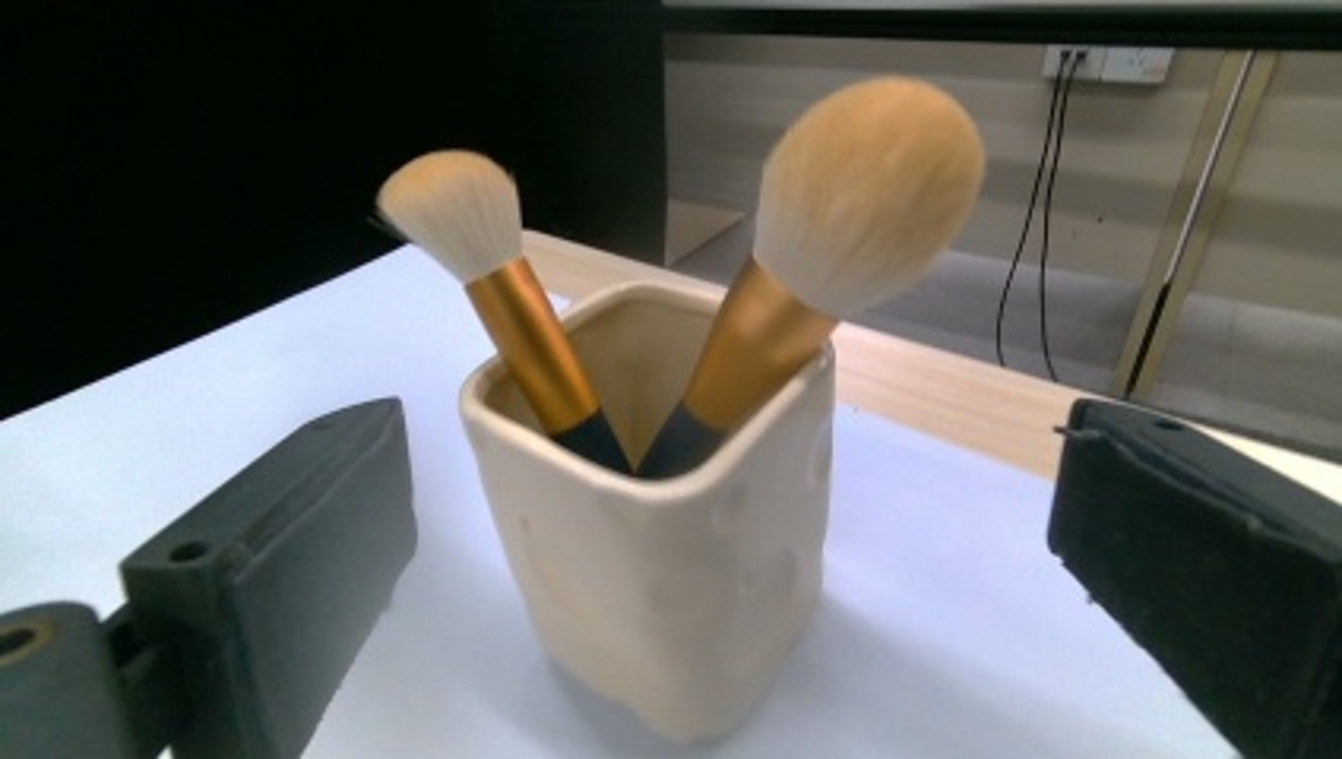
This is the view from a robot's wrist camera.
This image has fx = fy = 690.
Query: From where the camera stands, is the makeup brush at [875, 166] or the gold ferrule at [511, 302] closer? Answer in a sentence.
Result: Between the gold ferrule at [511, 302] and the makeup brush at [875, 166], the nearer to the camera turns out to be the makeup brush.
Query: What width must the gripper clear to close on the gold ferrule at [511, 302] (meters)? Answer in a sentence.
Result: The gold ferrule at [511, 302] has a width of 0.017 m.
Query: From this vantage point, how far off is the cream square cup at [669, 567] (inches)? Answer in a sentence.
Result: Measured from the camera, the cream square cup at [669, 567] is 6.2 in away.
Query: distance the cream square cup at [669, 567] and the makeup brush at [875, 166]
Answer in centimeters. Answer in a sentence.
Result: The distance from the cream square cup at [669, 567] to the makeup brush at [875, 166] is 9.8 cm.
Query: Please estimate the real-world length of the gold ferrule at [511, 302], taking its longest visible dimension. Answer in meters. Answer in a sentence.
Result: The physical length of the gold ferrule at [511, 302] comes to roughly 0.045 m.
